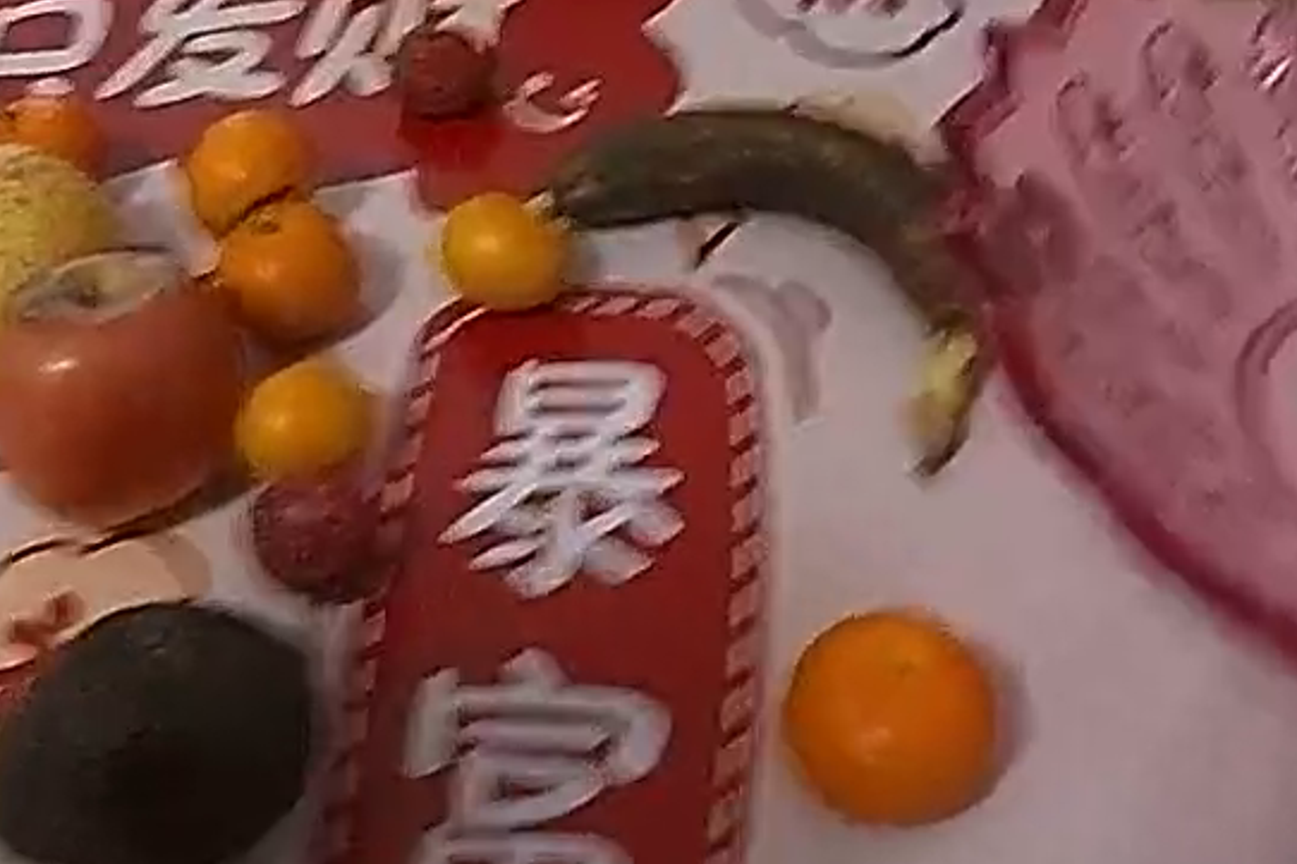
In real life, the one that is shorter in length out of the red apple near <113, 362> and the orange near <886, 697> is the orange.
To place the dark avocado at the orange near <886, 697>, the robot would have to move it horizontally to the right in the image.
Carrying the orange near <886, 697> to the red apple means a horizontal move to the left in the frame.
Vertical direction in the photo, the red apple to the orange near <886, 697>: down.
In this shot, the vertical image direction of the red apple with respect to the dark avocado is up.
